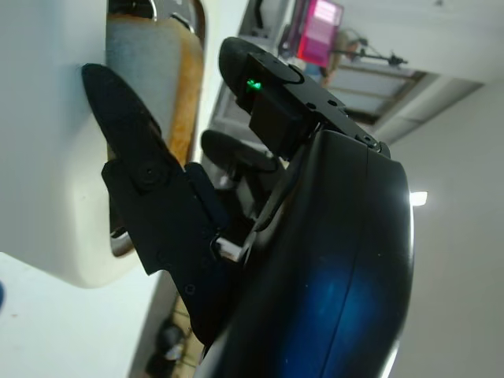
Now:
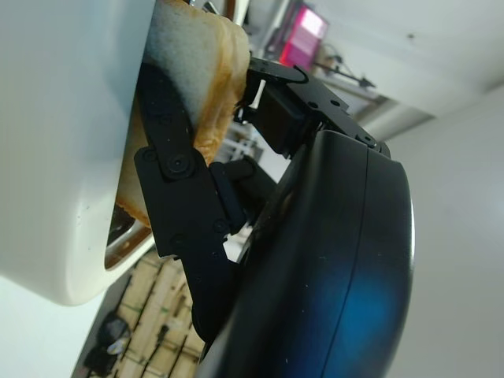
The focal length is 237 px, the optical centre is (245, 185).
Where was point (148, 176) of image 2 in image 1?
moved
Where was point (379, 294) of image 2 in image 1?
on the gripper
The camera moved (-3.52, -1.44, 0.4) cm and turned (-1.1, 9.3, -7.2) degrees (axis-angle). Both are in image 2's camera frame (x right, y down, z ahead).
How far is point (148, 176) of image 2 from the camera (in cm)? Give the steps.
Same point in image 1: it moved, so can't triangulate
Depth by eye: about 7.6 cm
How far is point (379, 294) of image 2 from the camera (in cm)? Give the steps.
Same point in image 1: it moves with the camera, so can't triangulate
Depth by eye: about 5.5 cm
